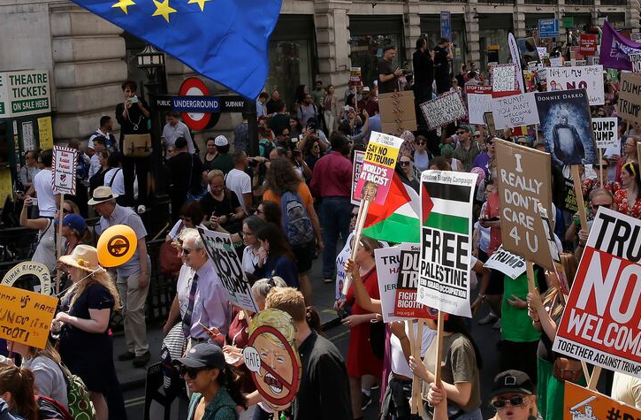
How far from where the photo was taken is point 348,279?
7511mm

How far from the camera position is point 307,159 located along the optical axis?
15.3 metres

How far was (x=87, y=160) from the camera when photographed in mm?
14238

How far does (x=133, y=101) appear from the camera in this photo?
50.7 ft

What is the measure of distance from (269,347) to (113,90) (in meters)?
13.7

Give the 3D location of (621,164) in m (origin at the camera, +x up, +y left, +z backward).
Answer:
(0.54, -3.62, -11.36)

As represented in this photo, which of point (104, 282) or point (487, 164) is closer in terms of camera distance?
point (104, 282)

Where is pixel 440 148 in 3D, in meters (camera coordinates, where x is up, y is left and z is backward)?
(0.98, -1.94, -15.34)

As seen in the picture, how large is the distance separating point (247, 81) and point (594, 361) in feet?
8.99

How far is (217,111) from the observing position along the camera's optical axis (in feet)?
41.3

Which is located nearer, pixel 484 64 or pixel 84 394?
pixel 84 394

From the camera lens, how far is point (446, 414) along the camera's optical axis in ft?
16.3

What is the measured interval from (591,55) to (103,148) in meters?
18.0

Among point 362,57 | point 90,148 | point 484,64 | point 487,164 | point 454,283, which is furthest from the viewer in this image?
point 484,64

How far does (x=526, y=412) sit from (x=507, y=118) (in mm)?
8440

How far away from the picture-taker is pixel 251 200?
478 inches

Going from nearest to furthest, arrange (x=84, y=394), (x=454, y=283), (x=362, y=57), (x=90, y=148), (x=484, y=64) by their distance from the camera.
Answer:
(x=454, y=283) → (x=84, y=394) → (x=90, y=148) → (x=362, y=57) → (x=484, y=64)

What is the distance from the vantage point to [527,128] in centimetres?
1537

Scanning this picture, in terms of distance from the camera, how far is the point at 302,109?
20329mm

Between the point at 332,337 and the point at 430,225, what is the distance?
4.99 m

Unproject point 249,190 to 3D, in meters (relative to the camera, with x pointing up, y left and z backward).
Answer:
(0.25, 0.88, -12.13)

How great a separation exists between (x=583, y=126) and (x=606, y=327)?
589cm

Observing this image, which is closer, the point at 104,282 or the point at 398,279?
the point at 398,279
